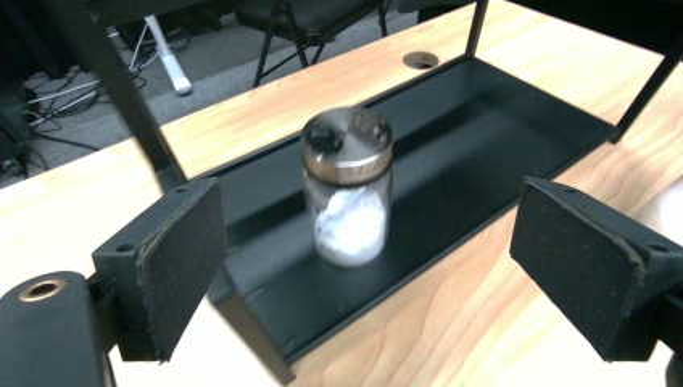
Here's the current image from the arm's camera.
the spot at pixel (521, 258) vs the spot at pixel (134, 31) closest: The spot at pixel (521, 258).
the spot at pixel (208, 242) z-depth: 9 centimeters.
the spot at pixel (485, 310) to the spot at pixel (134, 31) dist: 261 centimeters.
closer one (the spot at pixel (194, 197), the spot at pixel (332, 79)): The spot at pixel (194, 197).
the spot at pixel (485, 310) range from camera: 26 centimeters.
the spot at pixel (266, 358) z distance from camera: 18 centimeters.
